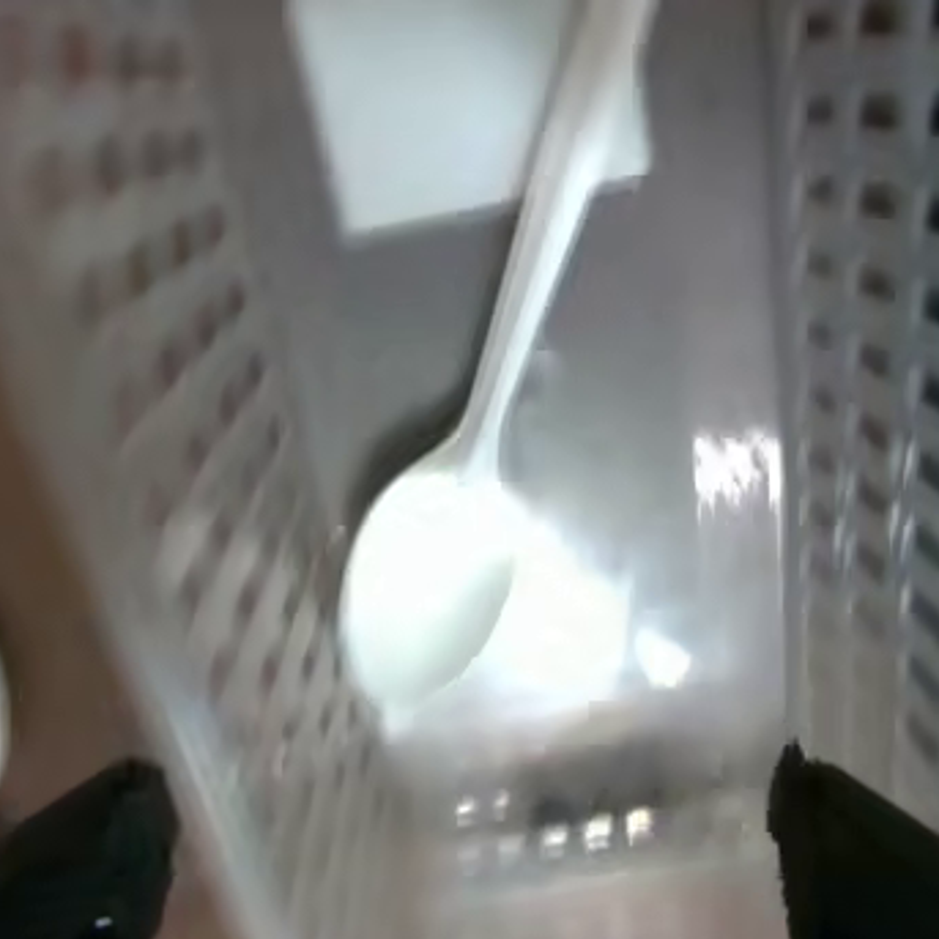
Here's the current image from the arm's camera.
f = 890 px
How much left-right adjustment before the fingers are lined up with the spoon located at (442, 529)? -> 0.4 cm left
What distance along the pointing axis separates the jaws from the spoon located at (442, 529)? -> About 9.8 cm
